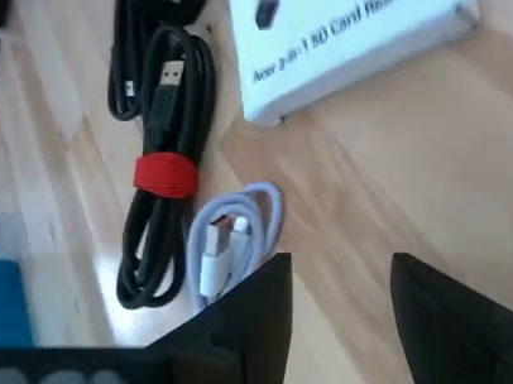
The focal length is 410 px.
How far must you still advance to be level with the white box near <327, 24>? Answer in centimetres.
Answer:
4.3 centimetres
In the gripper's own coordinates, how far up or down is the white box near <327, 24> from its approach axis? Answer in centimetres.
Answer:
Up: 6.4 centimetres
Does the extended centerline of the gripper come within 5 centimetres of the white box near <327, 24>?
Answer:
No
